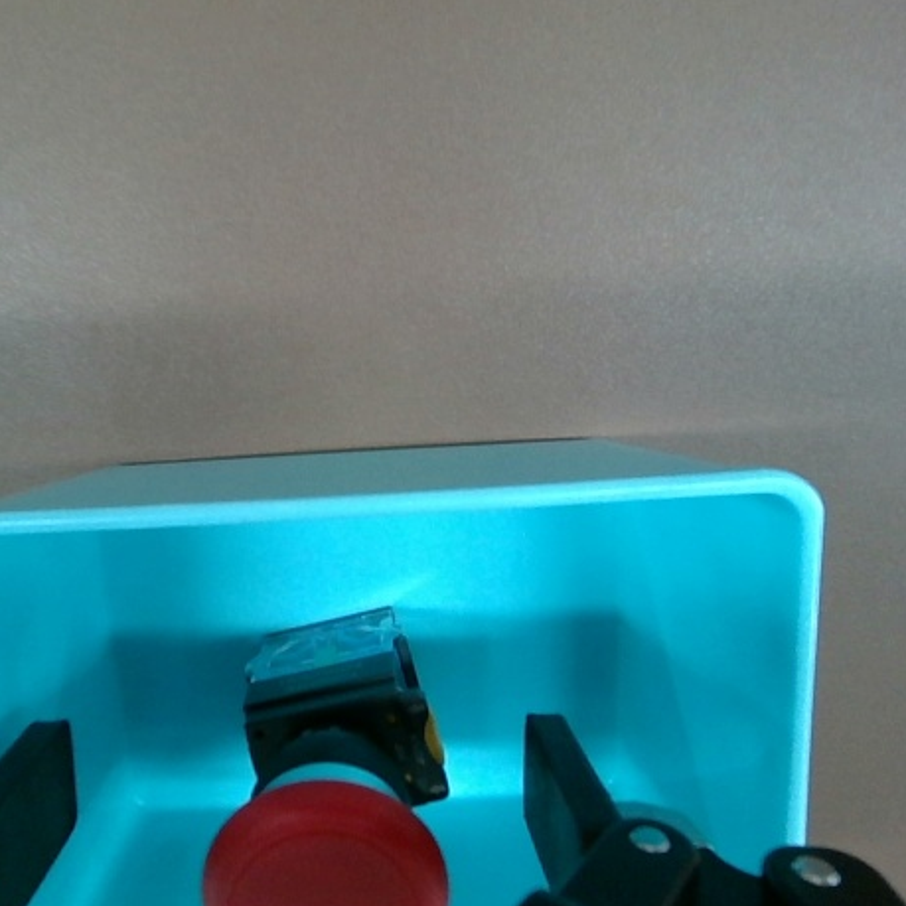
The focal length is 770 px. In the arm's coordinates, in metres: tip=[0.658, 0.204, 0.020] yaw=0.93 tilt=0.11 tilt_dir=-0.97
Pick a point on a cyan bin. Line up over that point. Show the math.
Cyan bin: pixel (741, 618)
Going straight down, the gripper lands at: (315, 664)
Offset right in the picture ≈ 0.080 m
Offset up in the picture ≈ 0.036 m
Picture right, in the arm's axes = (cos(yaw), sin(yaw)) = (cos(0.93), sin(0.93)) = (0.598, 0.802)
Picture up, in the arm's axes = (-sin(yaw), cos(yaw)) = (-0.802, 0.598)
Move = offset right × picture right + offset up × picture up = 0.080 × (0.598, 0.802) + 0.036 × (-0.802, 0.598) = (0.019, 0.086) m
Target = tip + move = (0.658, 0.204) + (0.019, 0.086) = (0.677, 0.290) m
Distance to move = √(0.019² + 0.086²) = 0.088 m
Lined up to begin with (within 0.02 m)? 0.088 ≥ 0.02, so no
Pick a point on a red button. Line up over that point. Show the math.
Red button: pixel (328, 863)
Going straight down, the gripper lands at: (315, 664)
Offset right in the picture ≈ 0.008 m
Offset up in the picture ≈ 0.009 m, after correcting for the viewing angle (in raw pixels, the point is below the landing spot)
Picture right, in the arm's axes = (cos(yaw), sin(yaw)) = (cos(0.93), sin(0.93)) = (0.598, 0.802)
Picture up, in the arm's axes = (-sin(yaw), cos(yaw)) = (-0.802, 0.598)
Move = offset right × picture right + offset up × picture up = 0.008 × (0.598, 0.802) + 0.009 × (-0.802, 0.598) = (-0.002, 0.012) m
Target = tip + move = (0.658, 0.204) + (-0.002, 0.012) = (0.656, 0.216) m
Distance to move = √((-0.002)² + 0.012²) = 0.012 m
Lined up to begin with (within 0.02 m)? 0.012 < 0.02, so yes
